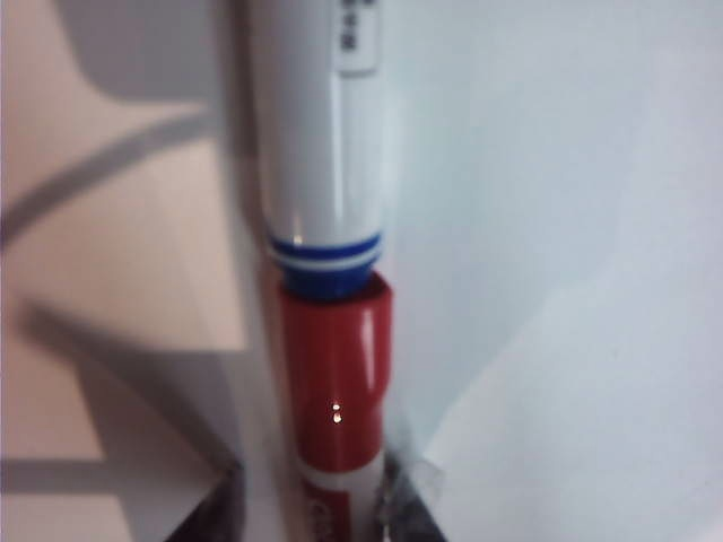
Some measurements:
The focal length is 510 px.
How far across, left or right, is the red marker at (336, 385) from the jaws in m?
Right: 0.004 m
Homework: given the wrist camera view, must the robot's hand move up or down to point directly at the red marker at (336, 385)?
a) down b) up
b)
